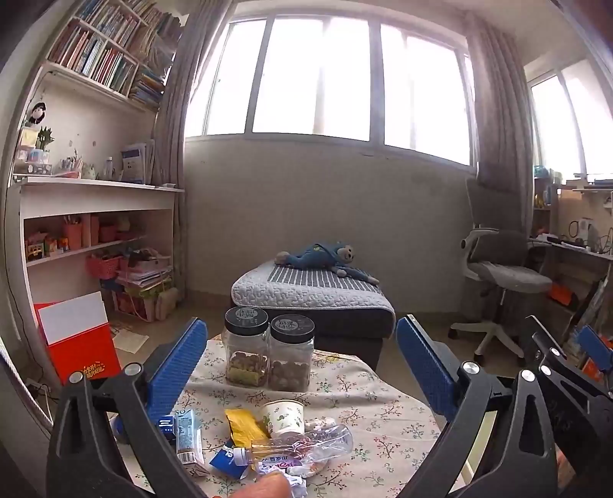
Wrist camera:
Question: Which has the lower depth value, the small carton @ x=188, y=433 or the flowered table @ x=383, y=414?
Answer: the small carton

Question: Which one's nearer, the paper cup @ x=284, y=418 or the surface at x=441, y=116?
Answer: the paper cup @ x=284, y=418

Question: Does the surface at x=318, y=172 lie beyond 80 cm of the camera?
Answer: yes

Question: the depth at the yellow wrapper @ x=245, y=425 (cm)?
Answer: 32 cm

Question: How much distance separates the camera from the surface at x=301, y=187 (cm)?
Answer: 131 cm

